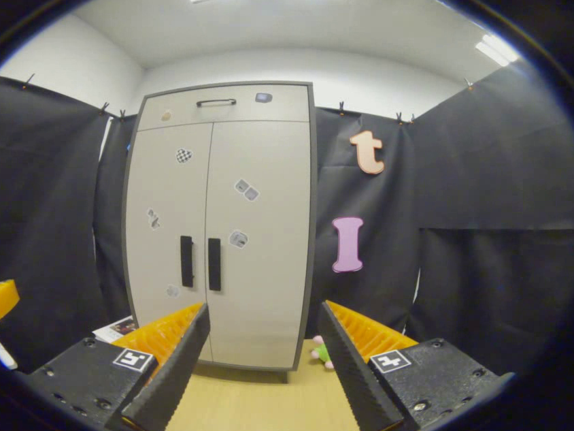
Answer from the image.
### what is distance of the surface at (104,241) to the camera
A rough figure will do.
87 centimetres

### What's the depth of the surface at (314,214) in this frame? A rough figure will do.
52 centimetres

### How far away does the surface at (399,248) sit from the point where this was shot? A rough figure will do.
110 centimetres

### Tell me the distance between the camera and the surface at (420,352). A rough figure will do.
7 centimetres

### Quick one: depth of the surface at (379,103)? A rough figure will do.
122 centimetres

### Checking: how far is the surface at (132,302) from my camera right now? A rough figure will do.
49 centimetres

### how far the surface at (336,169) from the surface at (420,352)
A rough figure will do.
112 centimetres

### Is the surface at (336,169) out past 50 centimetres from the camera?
yes

